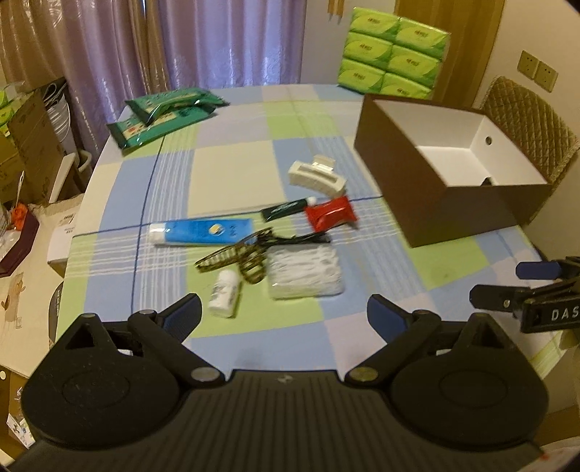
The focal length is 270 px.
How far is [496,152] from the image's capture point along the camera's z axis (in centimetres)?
45.8

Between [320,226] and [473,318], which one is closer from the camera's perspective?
[473,318]

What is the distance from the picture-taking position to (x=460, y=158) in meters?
0.514

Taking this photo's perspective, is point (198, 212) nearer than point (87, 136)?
Yes

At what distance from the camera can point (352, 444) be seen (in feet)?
0.126

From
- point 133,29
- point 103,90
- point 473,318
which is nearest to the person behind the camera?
point 473,318

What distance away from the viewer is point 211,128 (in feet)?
1.685

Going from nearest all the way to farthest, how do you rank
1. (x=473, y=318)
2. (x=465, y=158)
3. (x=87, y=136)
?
(x=473, y=318), (x=465, y=158), (x=87, y=136)

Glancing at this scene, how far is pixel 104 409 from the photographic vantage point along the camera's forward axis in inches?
1.58

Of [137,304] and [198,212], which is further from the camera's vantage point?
[198,212]

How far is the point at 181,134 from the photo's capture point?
0.499m

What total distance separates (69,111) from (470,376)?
168.0 centimetres

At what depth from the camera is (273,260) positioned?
0.305 meters

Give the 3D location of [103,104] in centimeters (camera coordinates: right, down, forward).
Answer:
(-103.8, -72.5, 116.2)

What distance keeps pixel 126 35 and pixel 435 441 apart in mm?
1603

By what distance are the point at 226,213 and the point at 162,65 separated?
1.250 metres

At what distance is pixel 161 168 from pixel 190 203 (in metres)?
0.113

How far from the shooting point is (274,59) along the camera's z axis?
130.3 centimetres

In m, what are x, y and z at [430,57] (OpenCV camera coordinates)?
(0.358, -0.429, 0.495)

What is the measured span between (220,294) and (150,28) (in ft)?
4.578

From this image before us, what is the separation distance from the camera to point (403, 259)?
344 mm

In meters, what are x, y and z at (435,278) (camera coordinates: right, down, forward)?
(0.206, 0.064, 0.325)

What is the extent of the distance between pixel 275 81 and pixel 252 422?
1648 millimetres
